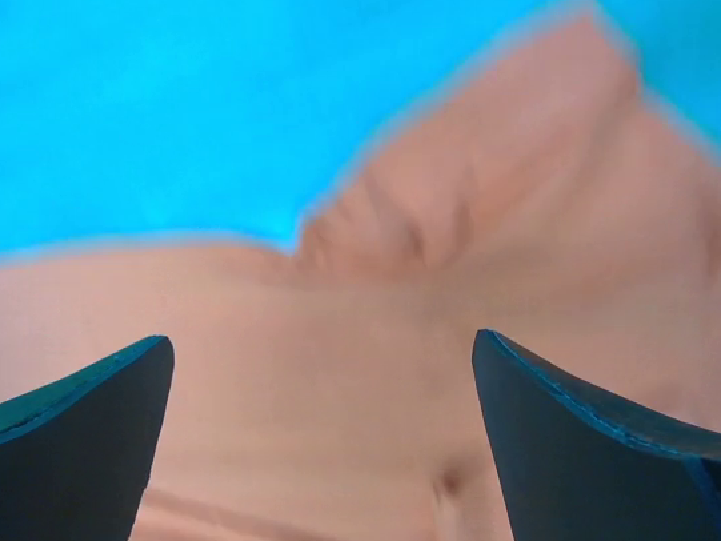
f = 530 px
Estimate the distance between the camera and point x=231, y=295.
30.2 cm.
Find the distance between point x=0, y=489 and the camera.
7.2 cm.
Give me the depth of point x=164, y=483.
31.7 cm.
Find out if point x=497, y=428 is farther than 20 cm from the camera
Return a boolean.
False
Relative to the camera, is point x=273, y=381 farther off than point x=707, y=57? Return a boolean.
True
How distant is point x=497, y=428 from point x=707, y=57?
20.8 cm.
